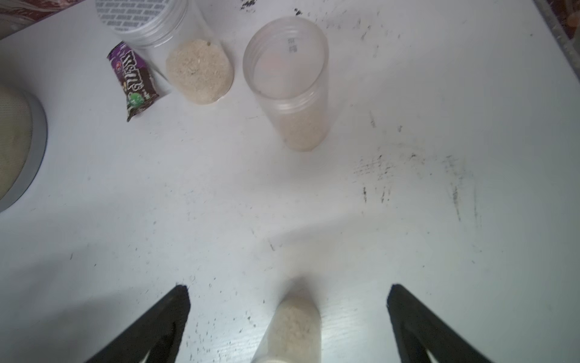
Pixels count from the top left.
Q: Nearer to the end effector: the jar seen at column 166, row 31 or the purple candy packet seen at column 130, row 66?
A: the jar
Q: What's the distance from my viewpoint to the lid seen at column 125, row 15? A rough figure will do.
A: approx. 180 millimetres
Q: Estimate the sideways and vertical offset of the lid seen at column 125, row 15 from the gripper's line of sight. A rough figure will do.
A: left: 147 millimetres, then up: 128 millimetres
